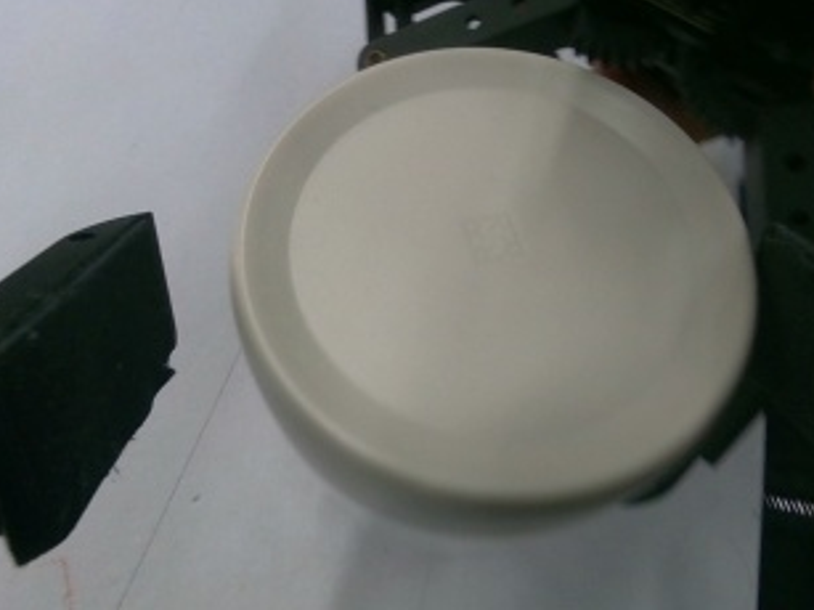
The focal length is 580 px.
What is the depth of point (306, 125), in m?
0.095
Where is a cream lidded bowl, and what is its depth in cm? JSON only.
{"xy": [494, 277], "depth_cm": 8.6}
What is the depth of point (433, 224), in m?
0.089
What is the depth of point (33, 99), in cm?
26.9
